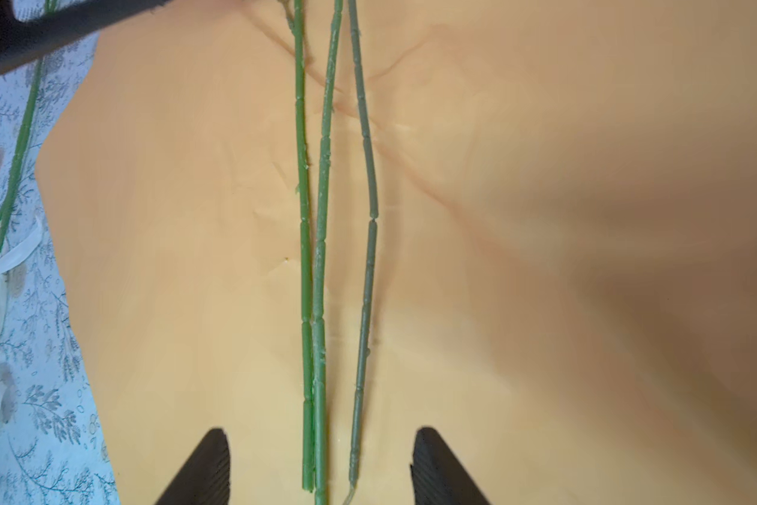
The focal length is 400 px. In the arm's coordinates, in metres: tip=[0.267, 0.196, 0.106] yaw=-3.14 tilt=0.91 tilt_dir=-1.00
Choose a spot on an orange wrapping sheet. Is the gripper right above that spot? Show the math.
Orange wrapping sheet: at (633, 44)
Where the gripper would land: (442, 403)
Offset right in the image ≈ 0.085 m
Offset up in the image ≈ 0.123 m
Image right, in the arm's axes = (cos(yaw), sin(yaw)) = (cos(-3.14), sin(-3.14)) = (-1.000, -0.002)
Image up, in the arm's axes = (-sin(yaw), cos(yaw)) = (0.002, -1.000)
Move = offset right · image right + offset up · image up = 0.085 · (-1.000, -0.002) + 0.123 · (0.002, -1.000) = (-0.085, -0.123) m
Goal = tip + move = (0.267, 0.196) + (-0.085, -0.123) = (0.182, 0.073) m
Distance to move = √((-0.085)² + (-0.123)²) = 0.150 m
Lined up (within 0.02 m)? 0.150 ≥ 0.02, so no
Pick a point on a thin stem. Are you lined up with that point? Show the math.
Thin stem: at (337, 3)
Where the gripper would land: (442, 403)
Offset right in the image ≈ -0.039 m
Offset up in the image ≈ 0.197 m
Image right, in the arm's axes = (cos(yaw), sin(yaw)) = (cos(-3.14), sin(-3.14)) = (-1.000, -0.002)
Image up, in the arm's axes = (-sin(yaw), cos(yaw)) = (0.002, -1.000)
Move = offset right · image right + offset up · image up = -0.039 · (-1.000, -0.002) + 0.197 · (0.002, -1.000) = (0.039, -0.197) m
Goal = tip + move = (0.267, 0.196) + (0.039, -0.197) = (0.306, -0.001) m
Distance to move = √(0.039² + (-0.197)²) = 0.201 m
Lined up (within 0.02 m)? 0.201 ≥ 0.02, so no
